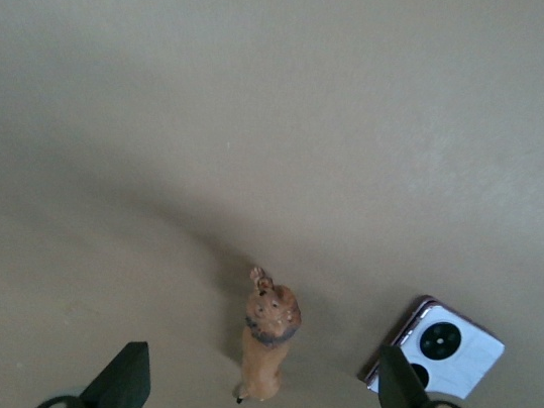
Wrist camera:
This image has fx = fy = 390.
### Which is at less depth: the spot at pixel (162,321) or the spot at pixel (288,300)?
spot at pixel (288,300)

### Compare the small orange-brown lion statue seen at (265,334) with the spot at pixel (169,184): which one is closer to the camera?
small orange-brown lion statue seen at (265,334)

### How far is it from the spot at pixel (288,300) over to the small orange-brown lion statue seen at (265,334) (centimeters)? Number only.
2

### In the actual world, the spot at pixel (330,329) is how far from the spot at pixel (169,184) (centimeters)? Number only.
16

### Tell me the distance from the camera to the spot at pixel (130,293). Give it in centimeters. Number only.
28

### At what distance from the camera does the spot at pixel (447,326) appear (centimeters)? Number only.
28

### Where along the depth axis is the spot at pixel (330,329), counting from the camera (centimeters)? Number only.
29

